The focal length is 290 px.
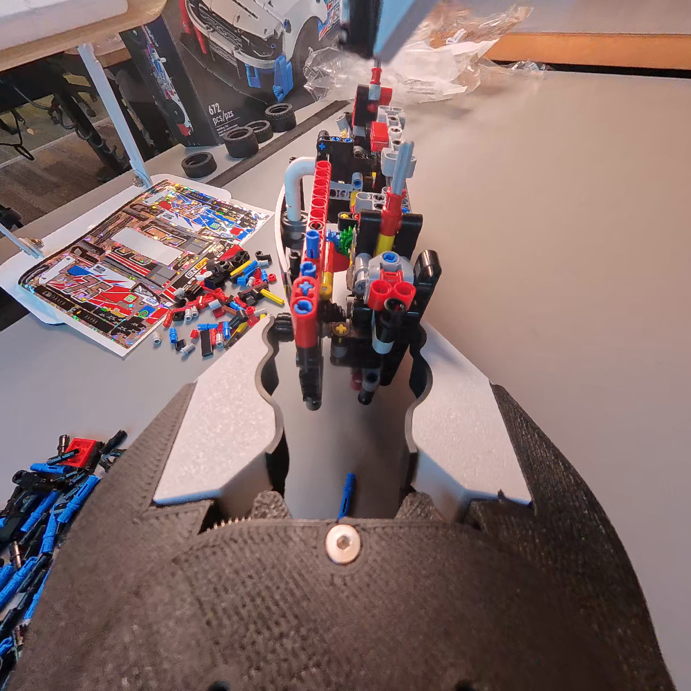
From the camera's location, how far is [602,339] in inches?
7.47

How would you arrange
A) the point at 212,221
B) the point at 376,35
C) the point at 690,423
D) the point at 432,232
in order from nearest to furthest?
1. the point at 376,35
2. the point at 690,423
3. the point at 432,232
4. the point at 212,221

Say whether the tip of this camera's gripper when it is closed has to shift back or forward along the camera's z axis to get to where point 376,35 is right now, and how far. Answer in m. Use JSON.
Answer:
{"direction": "back", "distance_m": 0.089}

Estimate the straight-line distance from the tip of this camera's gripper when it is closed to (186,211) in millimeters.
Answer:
283

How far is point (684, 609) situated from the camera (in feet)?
0.39

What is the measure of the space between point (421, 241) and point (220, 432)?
245 millimetres

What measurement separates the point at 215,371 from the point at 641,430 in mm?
216

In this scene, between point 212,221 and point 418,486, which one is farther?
point 212,221

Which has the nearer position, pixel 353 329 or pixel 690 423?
pixel 353 329

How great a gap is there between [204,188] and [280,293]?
0.721 ft

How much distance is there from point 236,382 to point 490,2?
893 mm

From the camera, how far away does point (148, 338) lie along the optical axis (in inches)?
9.31

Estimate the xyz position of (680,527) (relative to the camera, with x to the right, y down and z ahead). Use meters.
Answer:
(0.154, 0.084, 0.133)

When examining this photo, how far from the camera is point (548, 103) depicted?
15.05 inches

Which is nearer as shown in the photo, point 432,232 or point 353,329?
point 353,329

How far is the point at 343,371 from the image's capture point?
199 millimetres

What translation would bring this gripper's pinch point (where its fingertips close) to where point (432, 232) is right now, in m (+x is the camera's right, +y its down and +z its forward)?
(0.080, -0.091, 0.117)

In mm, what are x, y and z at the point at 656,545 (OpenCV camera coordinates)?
(140, 90, 131)

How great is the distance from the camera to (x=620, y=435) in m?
0.16

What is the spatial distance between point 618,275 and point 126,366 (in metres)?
0.38

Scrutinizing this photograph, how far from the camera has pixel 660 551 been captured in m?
0.13

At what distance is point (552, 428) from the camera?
163mm

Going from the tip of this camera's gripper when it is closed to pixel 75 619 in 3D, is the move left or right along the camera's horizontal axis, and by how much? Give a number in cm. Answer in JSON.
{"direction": "left", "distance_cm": 4.2}

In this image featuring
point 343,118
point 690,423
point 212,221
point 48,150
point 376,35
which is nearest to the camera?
point 376,35

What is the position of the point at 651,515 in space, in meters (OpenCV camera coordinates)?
(0.145, 0.080, 0.137)

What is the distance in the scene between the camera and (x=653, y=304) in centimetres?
20.0
